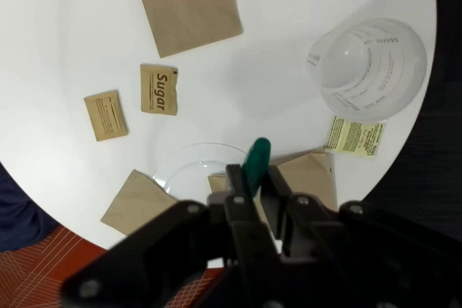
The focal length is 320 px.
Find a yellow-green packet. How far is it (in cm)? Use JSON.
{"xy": [355, 135], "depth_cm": 41.7}
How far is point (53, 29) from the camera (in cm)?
40.9
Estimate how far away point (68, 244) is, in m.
0.86
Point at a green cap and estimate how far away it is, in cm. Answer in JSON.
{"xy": [259, 154], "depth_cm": 16.2}
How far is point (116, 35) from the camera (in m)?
0.41
